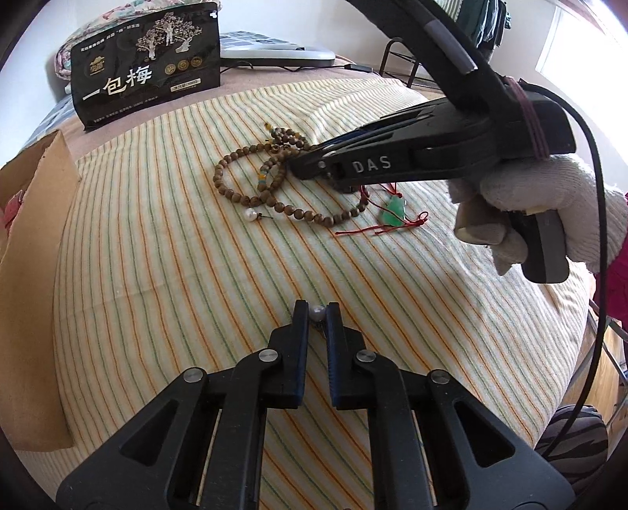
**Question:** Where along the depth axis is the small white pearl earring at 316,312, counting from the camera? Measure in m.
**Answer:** about 0.118 m

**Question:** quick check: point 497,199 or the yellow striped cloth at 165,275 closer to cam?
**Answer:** point 497,199

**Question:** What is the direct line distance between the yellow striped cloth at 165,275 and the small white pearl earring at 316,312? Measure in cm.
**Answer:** about 8.8 cm

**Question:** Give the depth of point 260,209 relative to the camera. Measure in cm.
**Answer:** about 15.5 cm

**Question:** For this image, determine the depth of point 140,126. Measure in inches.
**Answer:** about 7.8 in

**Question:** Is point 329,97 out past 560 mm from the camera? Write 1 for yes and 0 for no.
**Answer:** 0

